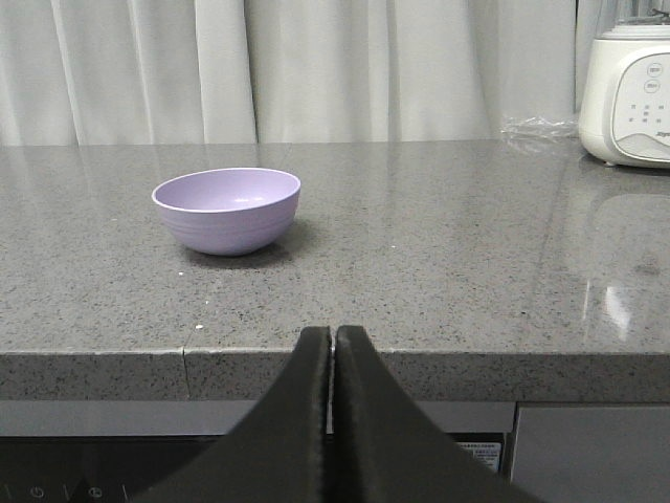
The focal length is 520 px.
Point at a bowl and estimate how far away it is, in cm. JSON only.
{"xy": [231, 212], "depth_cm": 41.8}
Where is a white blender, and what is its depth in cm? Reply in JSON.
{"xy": [624, 119], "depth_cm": 66.4}
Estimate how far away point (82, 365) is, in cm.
34.6
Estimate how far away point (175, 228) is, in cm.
44.3
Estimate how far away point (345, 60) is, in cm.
88.9
